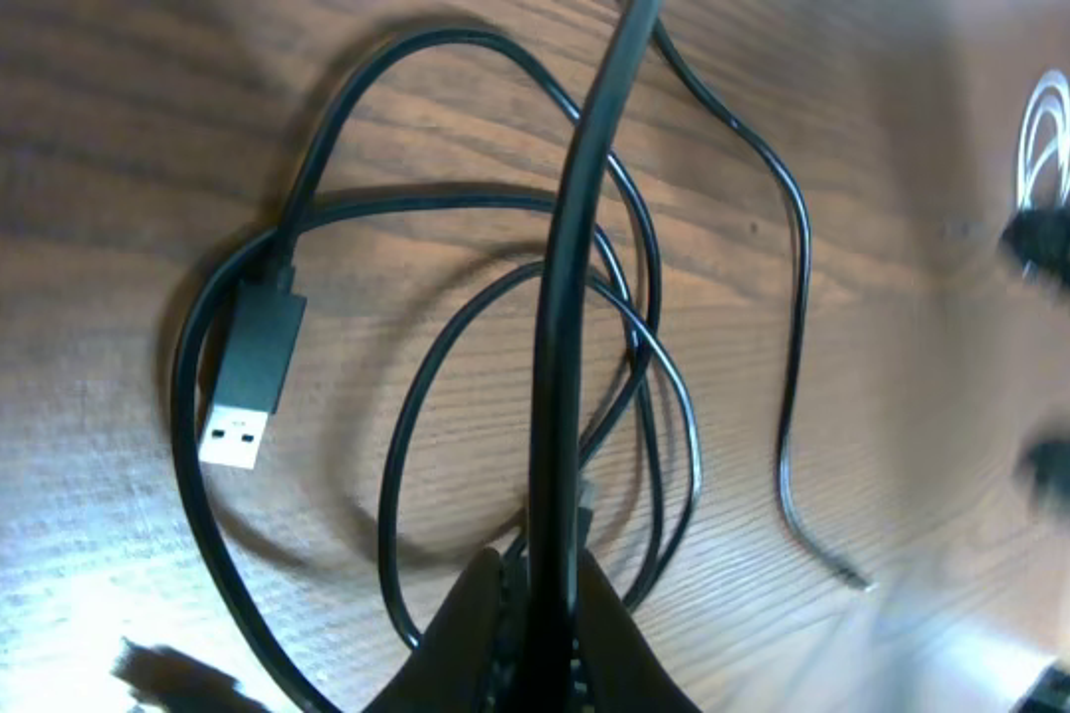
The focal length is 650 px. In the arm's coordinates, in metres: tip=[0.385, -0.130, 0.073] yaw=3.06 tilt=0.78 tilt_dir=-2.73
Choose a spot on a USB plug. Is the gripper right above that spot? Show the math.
USB plug: at (252, 387)
Where the gripper would land: (311, 464)
Gap right in the picture ≈ -0.015 m
Gap up in the picture ≈ 0.021 m
Picture right, in the arm's axes = (cos(yaw), sin(yaw)) = (cos(3.06), sin(3.06)) = (-0.997, 0.082)
Picture up, in the arm's axes = (-sin(yaw), cos(yaw)) = (-0.082, -0.997)
Move = gap right × picture right + gap up × picture up = -0.015 × (-0.997, 0.082) + 0.021 × (-0.082, -0.997) = (0.013, -0.022) m
New position = tip + move = (0.385, -0.130) + (0.013, -0.022) = (0.398, -0.152) m
Length of the move = √(0.013² + (-0.022)²) = 0.026 m
Lined up (within 0.02 m)? 0.026 ≥ 0.02, so no
